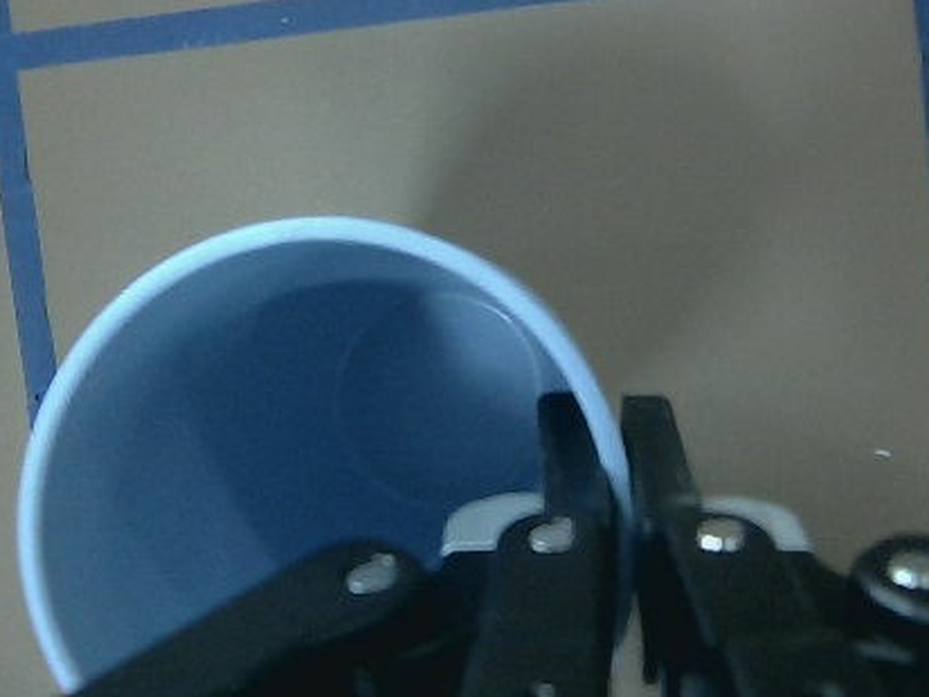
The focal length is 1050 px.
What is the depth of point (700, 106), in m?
0.254
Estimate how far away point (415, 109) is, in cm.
26.4
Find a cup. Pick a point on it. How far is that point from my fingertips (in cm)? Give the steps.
Where the fingertips would meet: pixel (609, 463), depth ~ 15.9 cm
Cup: pixel (302, 385), depth ~ 22.3 cm
Forward = object depth - fingertip depth = 22.3 - 15.9 = 6.4 cm
Right of the fingertips ~ -6.0 cm
Down from the fingertips ~ -0.1 cm
Straight-line distance = sqrt(forward**2 + right**2 + down**2) = sqrt(6.4**2 + (-6.0)**2 + (-0.1)**2) = 8.8 cm
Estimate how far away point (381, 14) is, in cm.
26.3
